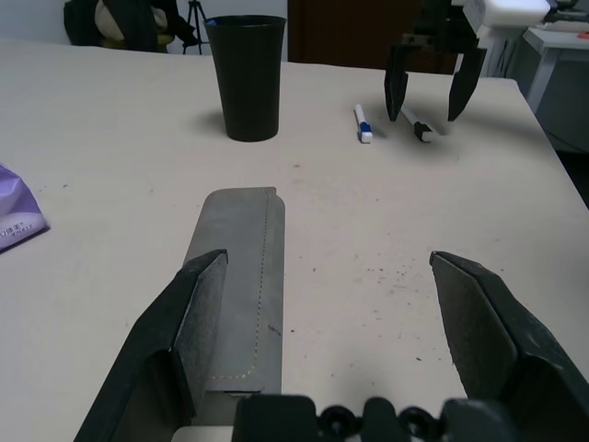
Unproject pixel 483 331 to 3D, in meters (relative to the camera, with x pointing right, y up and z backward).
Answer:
(0.044, -0.026, -0.084)

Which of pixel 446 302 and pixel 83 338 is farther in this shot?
pixel 83 338

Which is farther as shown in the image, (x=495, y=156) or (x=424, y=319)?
(x=495, y=156)

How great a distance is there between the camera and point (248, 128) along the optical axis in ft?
1.305

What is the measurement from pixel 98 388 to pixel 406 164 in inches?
12.13

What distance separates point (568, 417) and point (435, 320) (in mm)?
143

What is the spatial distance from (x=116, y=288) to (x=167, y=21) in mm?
2457

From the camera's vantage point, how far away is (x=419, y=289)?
222 mm

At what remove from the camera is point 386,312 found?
208 millimetres

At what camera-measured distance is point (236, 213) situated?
244 mm

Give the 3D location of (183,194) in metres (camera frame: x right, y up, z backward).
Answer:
(-0.098, 0.023, -0.318)

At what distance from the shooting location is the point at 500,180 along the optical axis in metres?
0.329

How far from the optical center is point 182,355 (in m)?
0.079

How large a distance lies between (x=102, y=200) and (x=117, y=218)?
3.8 centimetres

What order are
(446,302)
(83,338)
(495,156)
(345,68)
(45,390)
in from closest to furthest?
(446,302)
(45,390)
(83,338)
(495,156)
(345,68)

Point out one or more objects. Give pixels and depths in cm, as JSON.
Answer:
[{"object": "case", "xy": [241, 277], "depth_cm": 19.6}]

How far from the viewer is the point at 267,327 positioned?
174 mm

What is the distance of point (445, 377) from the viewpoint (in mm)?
175
